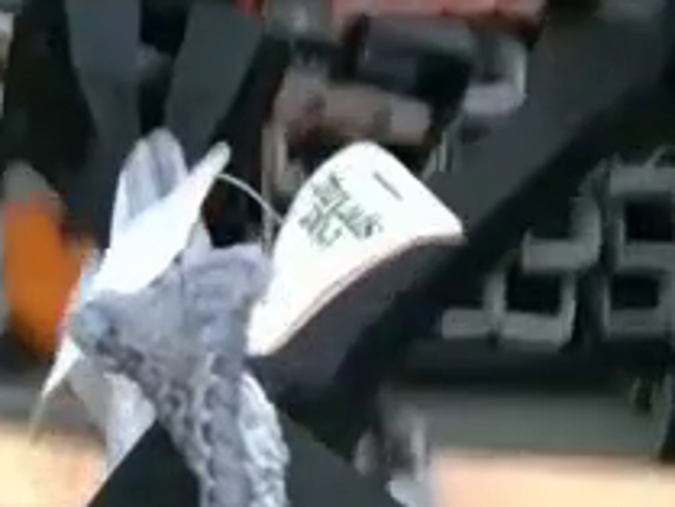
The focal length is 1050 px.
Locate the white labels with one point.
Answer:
(350,224)

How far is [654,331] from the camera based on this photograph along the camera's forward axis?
231.8 centimetres

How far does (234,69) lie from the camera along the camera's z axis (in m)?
0.28

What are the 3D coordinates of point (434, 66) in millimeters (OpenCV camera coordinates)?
(26, -54, 313)

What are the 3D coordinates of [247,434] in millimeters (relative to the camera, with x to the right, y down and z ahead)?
(-8, 16, 93)

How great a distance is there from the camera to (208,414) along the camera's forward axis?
93 mm

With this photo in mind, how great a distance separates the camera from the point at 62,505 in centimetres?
61.3

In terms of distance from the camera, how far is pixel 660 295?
2310mm

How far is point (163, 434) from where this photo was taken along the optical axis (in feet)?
0.31

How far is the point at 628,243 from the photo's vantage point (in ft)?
7.51

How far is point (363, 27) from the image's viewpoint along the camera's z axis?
310 millimetres
